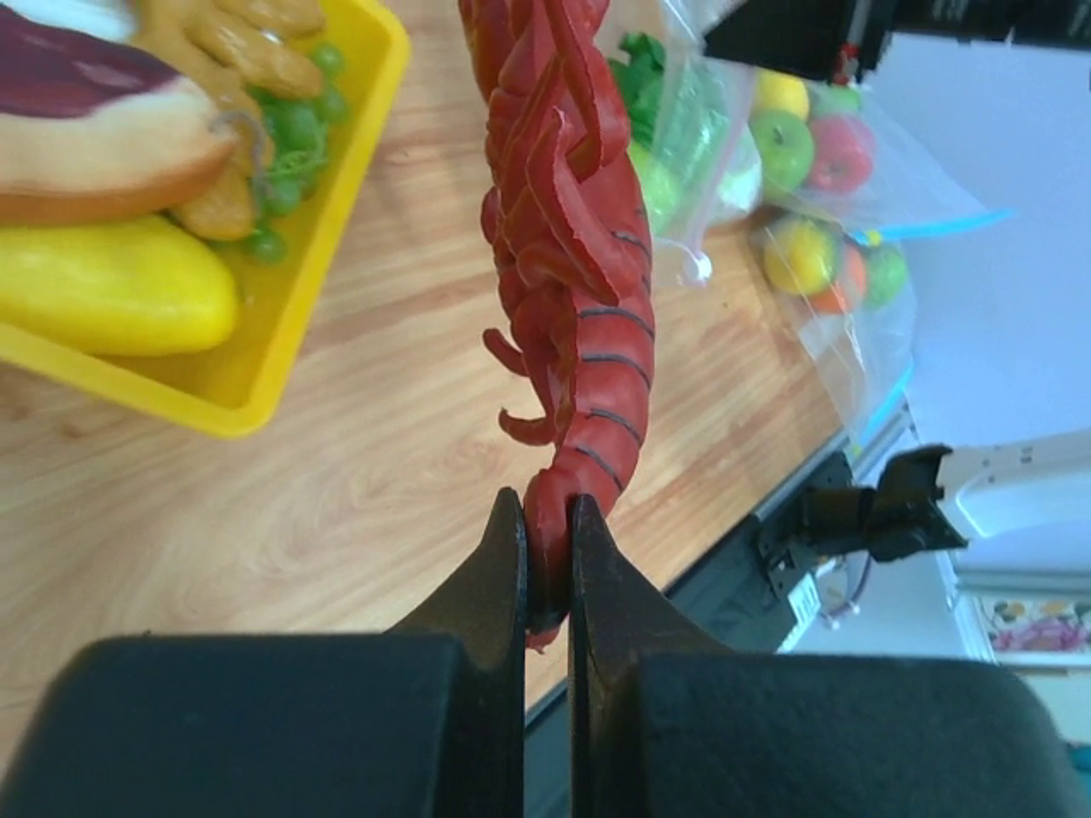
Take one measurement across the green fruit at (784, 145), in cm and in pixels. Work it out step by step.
True size: about 7.4 cm
Opposite edges: (776, 109), (794, 187)
Size in pixels = sqrt((794 - 776)^2 + (187 - 109)^2) = 80 px
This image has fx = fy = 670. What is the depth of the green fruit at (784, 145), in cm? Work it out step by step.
Distance = focal length * true size / size in pixels = 670 * 7.4 / 80 = 62.0 cm
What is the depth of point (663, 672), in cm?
3.6
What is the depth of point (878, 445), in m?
0.797
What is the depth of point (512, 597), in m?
0.089
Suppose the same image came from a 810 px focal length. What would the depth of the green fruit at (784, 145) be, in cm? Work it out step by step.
Distance = focal length * true size / size in pixels = 810 * 7.4 / 80 = 74.9 cm
